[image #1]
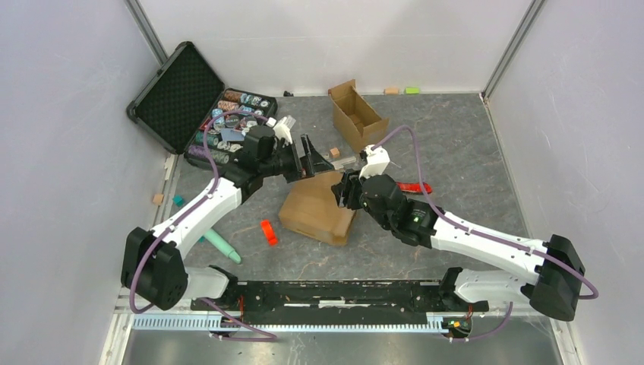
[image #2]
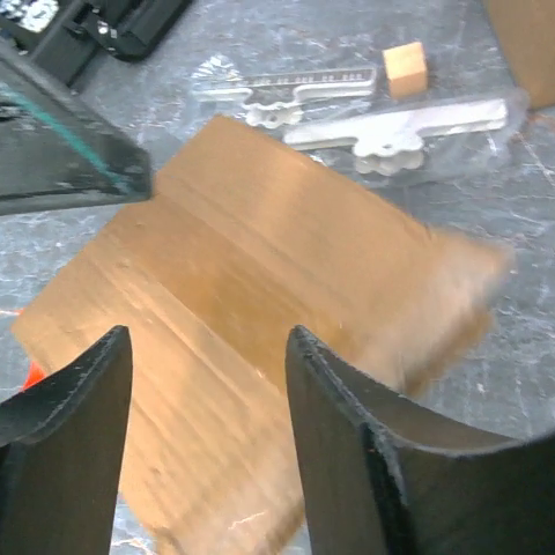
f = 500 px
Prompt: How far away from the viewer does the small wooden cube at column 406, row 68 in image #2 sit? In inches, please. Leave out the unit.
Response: 13.4

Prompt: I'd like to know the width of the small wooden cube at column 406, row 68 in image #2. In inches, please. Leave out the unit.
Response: 1.0

